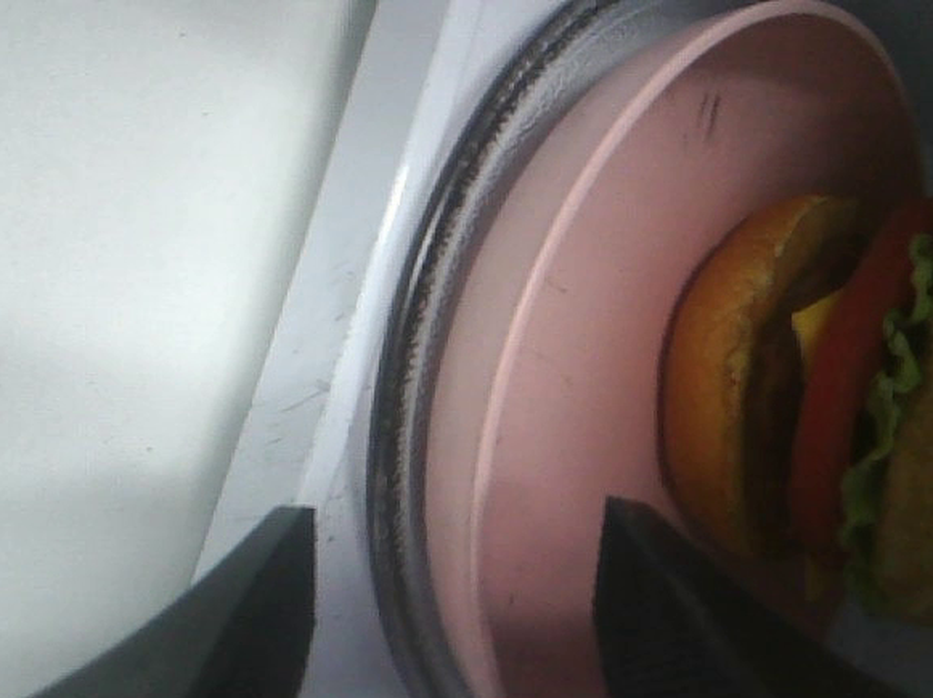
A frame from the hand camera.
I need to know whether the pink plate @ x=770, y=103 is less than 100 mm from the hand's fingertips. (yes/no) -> no
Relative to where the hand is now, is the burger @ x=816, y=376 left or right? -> My answer: right.
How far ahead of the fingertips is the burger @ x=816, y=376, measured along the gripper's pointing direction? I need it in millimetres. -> 68 mm along the approach axis.
